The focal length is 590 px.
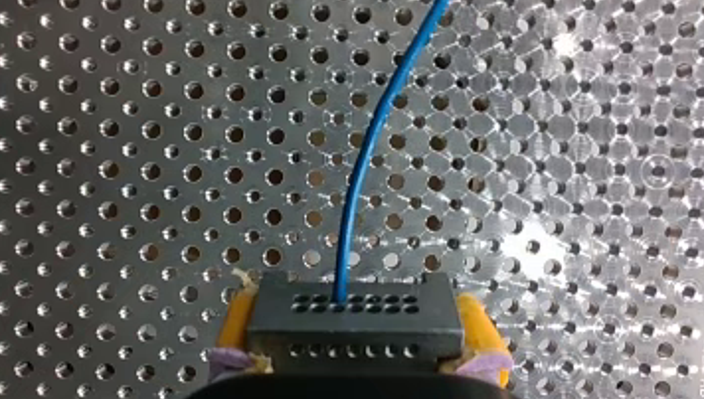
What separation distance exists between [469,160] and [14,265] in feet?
0.754

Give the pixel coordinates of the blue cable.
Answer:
[368, 155]

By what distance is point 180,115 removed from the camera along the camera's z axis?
0.959ft

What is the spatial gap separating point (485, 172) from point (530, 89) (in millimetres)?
46

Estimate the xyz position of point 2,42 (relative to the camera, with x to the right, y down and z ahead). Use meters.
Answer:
(-0.168, -0.076, 0.290)

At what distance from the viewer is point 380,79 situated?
299 millimetres

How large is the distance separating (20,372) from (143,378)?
0.060 m

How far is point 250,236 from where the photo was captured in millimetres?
299

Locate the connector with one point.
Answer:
(352, 317)

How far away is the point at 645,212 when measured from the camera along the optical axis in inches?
11.81

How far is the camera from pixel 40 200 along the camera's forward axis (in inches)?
11.46

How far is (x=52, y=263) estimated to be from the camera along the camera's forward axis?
292 millimetres

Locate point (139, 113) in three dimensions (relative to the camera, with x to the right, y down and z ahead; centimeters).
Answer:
(-10.3, -4.2, 29.2)

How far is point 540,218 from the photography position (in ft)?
0.980

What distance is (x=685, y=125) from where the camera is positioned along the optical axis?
0.300 metres

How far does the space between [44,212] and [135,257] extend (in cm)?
4.9
